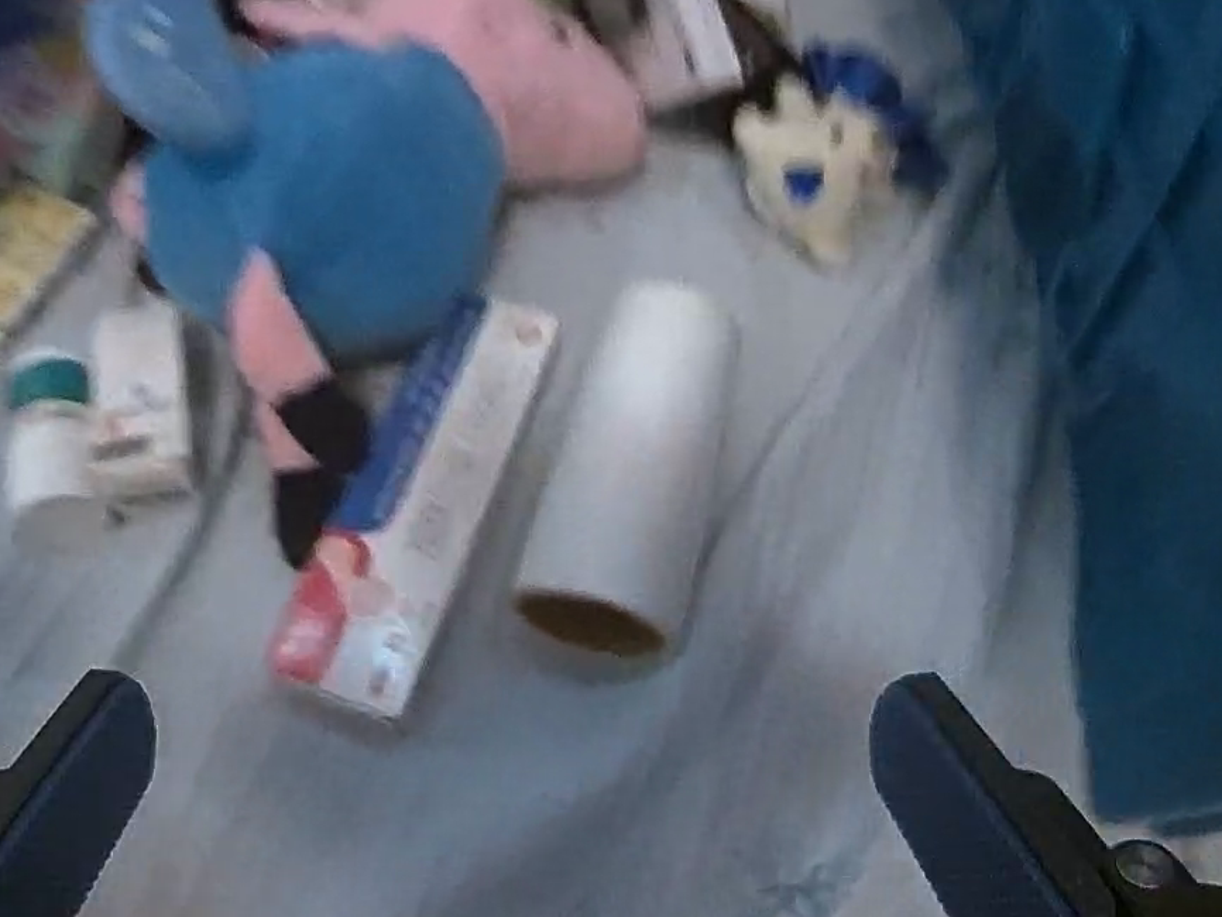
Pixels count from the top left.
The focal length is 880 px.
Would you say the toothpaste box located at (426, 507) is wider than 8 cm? no
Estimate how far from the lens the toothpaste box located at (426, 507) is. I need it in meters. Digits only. 0.231
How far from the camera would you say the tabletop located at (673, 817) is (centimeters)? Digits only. 20.3
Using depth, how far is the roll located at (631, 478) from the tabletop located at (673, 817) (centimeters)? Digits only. 8.8
